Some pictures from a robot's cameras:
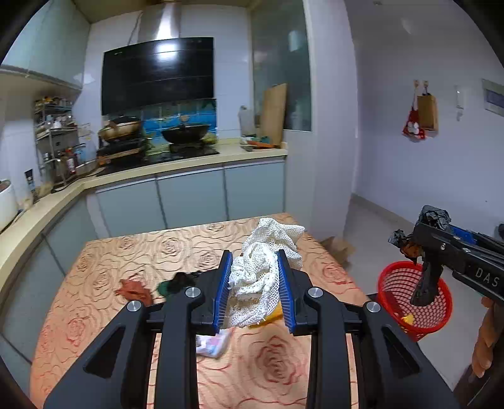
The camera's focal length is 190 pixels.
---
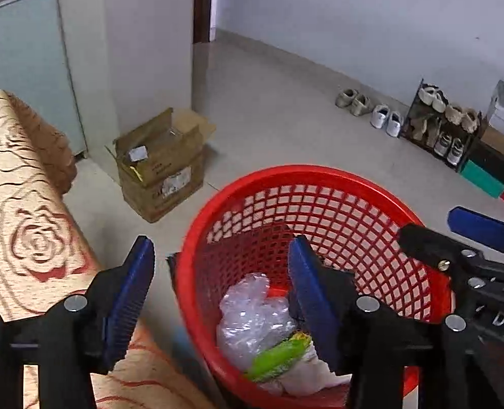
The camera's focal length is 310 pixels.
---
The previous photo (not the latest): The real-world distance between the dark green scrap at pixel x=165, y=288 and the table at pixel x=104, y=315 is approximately 6.1 inches.
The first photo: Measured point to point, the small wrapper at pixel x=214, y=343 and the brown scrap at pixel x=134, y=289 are 5.7 inches apart.
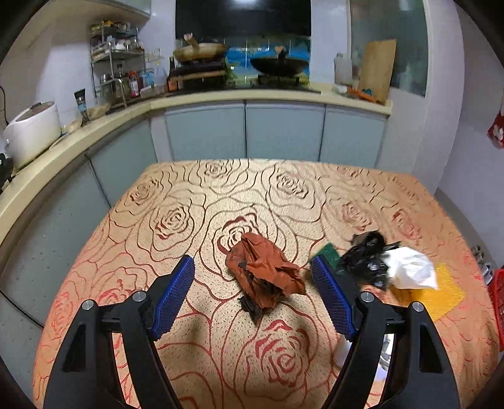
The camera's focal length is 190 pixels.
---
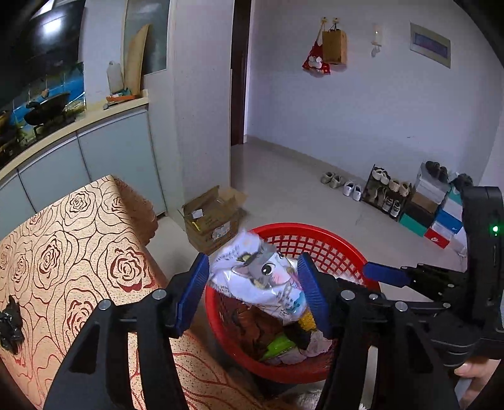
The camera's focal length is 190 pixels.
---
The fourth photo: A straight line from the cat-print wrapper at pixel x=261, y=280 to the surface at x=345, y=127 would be 70.3 inches long.
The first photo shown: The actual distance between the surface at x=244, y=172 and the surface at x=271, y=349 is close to 37.3 inches.
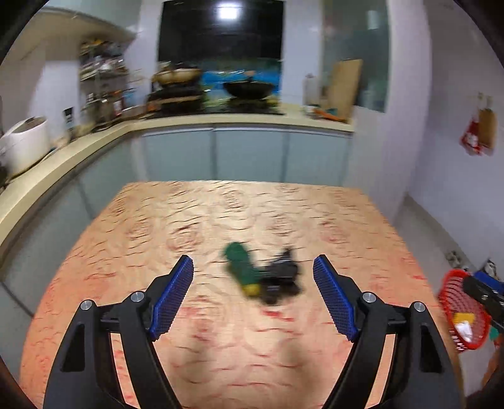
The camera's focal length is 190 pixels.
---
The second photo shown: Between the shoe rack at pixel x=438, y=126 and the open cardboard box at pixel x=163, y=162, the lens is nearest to the open cardboard box.
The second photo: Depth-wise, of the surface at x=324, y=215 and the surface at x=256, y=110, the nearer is the surface at x=324, y=215.
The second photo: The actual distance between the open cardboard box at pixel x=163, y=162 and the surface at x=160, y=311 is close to 16.9 inches.
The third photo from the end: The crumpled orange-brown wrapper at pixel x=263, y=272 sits 5.5 inches from the camera.
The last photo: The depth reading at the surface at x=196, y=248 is 11.4 inches.
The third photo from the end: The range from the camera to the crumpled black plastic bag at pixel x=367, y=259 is 5.3 inches.
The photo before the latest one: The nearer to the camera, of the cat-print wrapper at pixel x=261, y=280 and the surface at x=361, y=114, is the cat-print wrapper at pixel x=261, y=280.
